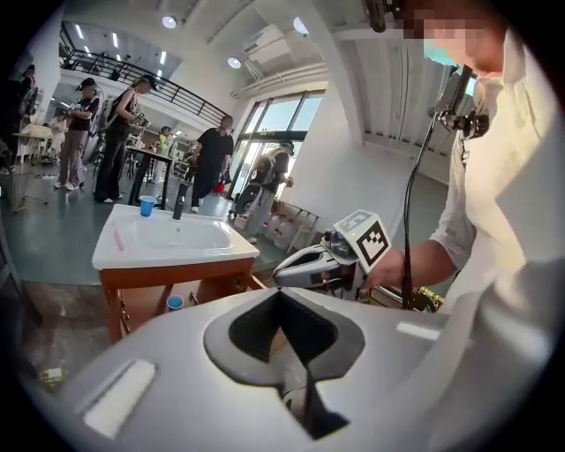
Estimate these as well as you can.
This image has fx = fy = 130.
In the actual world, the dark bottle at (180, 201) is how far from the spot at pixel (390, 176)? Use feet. 9.2ft
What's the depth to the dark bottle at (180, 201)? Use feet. 1.8ft
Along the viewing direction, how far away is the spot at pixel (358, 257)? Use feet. 0.6ft
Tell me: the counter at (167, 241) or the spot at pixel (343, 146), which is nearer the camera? the counter at (167, 241)
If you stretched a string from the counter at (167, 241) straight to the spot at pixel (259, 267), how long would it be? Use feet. 3.7ft
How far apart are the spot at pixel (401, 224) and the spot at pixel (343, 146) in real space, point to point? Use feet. 6.0ft
